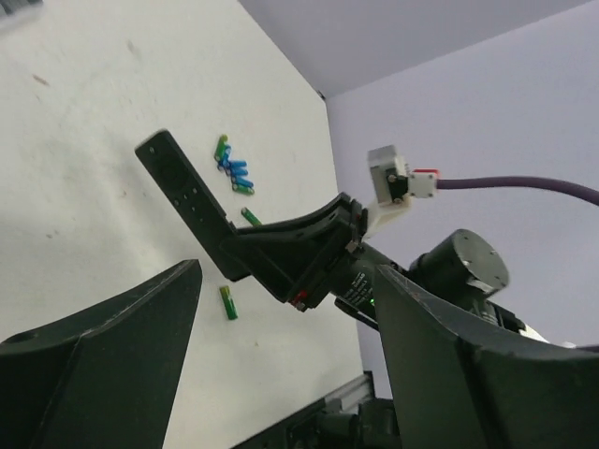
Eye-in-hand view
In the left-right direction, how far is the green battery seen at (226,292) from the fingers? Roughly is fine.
8cm left, roughly.
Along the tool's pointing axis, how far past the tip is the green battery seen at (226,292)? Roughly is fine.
About 14cm along the axis.
